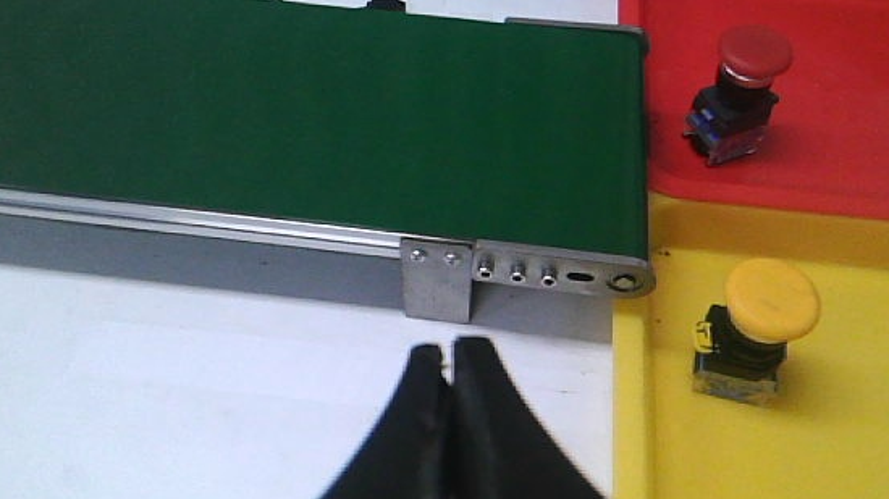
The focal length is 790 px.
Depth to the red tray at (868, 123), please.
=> I'd estimate 19.1 inches.
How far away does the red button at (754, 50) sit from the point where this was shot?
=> The camera is 16.3 inches from the red button at (754, 50).
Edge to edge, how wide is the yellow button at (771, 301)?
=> Maybe 1.4 inches.
